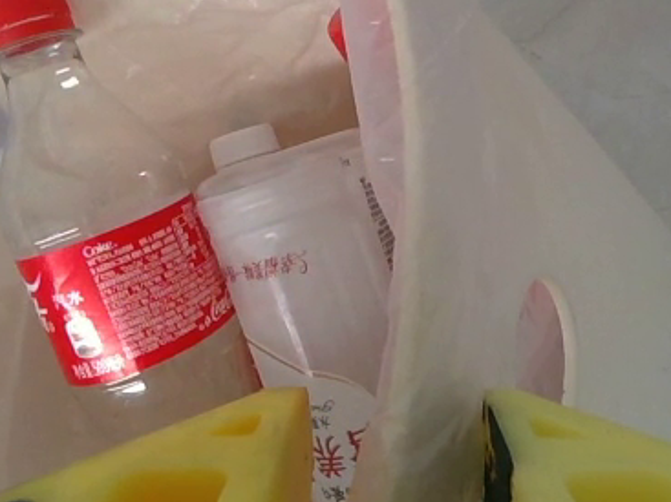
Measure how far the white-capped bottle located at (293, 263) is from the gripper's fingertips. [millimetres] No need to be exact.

137 mm

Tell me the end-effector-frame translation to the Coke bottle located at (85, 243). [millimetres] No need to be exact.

left: 97 mm, down: 52 mm, forward: 122 mm

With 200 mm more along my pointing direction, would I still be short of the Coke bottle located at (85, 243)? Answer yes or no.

no

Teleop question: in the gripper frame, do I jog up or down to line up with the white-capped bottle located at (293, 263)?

down

